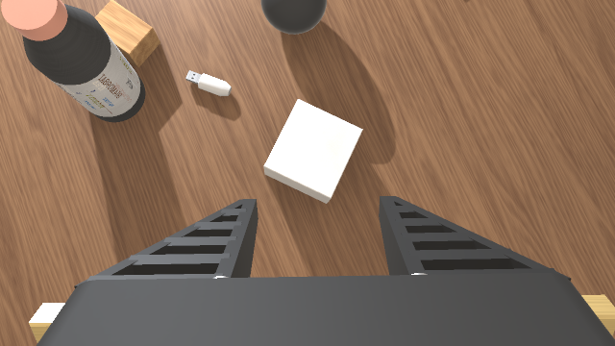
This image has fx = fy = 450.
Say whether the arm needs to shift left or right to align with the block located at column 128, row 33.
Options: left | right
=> left
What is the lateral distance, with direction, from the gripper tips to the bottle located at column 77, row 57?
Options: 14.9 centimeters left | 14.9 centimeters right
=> 14.9 centimeters left
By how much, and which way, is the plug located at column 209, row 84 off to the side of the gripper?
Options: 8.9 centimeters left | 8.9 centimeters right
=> 8.9 centimeters left
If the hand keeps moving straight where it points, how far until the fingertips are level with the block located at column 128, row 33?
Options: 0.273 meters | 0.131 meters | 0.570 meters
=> 0.273 meters
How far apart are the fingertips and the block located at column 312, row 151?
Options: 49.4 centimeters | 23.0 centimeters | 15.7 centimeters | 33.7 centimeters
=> 23.0 centimeters
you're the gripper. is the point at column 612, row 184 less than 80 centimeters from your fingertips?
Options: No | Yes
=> Yes
